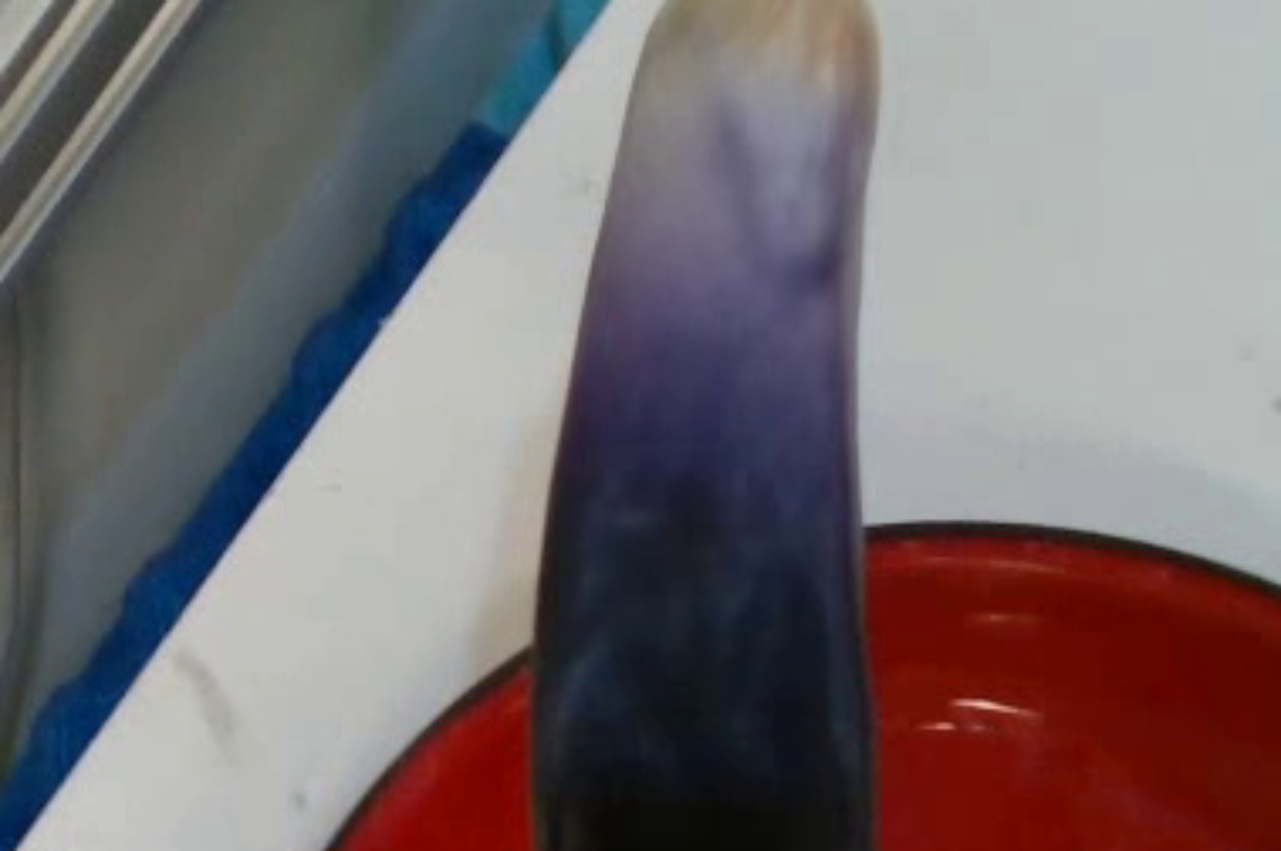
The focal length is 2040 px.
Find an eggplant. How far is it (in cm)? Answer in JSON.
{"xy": [711, 653], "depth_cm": 15.1}
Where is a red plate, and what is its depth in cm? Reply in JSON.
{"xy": [1154, 791], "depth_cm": 36.1}
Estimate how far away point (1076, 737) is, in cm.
36.5
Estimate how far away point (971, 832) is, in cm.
37.1
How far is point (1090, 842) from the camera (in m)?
0.36
